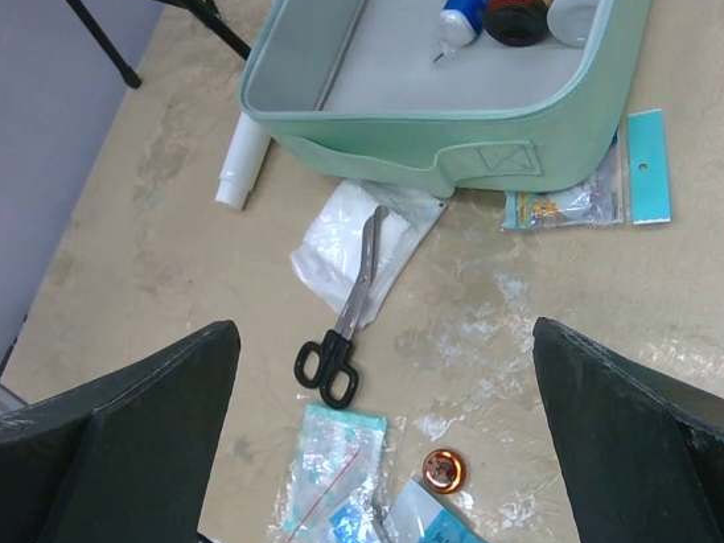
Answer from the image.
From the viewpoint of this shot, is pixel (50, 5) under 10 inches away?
No

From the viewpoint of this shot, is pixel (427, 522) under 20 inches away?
Yes

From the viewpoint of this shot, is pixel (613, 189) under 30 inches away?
Yes

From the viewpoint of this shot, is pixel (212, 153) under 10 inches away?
No

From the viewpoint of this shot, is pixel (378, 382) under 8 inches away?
No

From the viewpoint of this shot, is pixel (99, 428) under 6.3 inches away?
Yes

